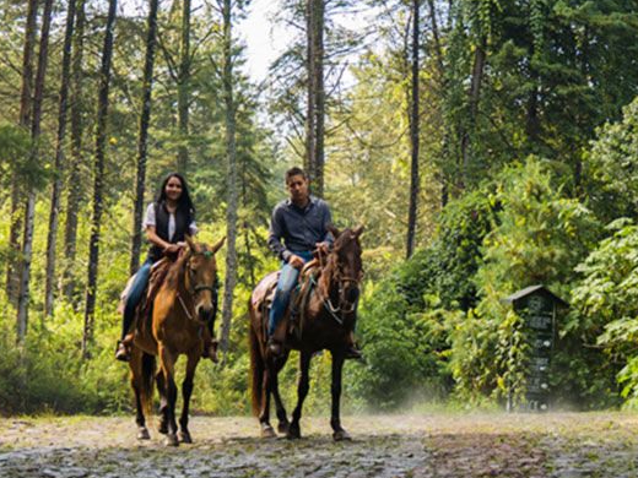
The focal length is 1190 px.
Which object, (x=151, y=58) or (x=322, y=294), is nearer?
(x=322, y=294)

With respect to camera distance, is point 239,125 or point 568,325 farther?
point 239,125

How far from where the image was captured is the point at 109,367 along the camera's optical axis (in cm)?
2780

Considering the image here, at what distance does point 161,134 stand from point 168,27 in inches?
183

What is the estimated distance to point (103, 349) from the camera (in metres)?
29.4

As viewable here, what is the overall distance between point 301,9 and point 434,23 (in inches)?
208

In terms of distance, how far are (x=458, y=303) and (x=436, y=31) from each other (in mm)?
12323

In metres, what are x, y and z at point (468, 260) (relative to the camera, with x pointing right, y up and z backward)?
(3.88, -0.55, -31.03)

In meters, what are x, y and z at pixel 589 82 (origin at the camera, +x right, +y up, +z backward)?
(8.08, 4.67, -35.19)

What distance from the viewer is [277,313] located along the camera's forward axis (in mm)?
13655

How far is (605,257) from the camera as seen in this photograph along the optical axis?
22.9 meters

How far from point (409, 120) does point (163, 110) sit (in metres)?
8.85

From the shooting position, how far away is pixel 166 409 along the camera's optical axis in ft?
45.8

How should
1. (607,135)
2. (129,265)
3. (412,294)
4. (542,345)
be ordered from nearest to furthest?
(542,345) → (607,135) → (412,294) → (129,265)

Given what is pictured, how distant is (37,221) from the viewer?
143 ft

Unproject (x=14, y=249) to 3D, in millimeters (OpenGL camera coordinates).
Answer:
(-7472, -239, -29489)

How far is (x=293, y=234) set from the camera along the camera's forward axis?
44.7 feet

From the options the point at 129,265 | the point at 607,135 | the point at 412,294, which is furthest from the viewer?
the point at 129,265

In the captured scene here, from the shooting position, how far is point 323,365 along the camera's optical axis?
32.0 m

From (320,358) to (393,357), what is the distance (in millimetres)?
3939

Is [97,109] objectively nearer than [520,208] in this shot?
No

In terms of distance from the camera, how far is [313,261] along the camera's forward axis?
13307 millimetres

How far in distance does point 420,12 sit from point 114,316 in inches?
587
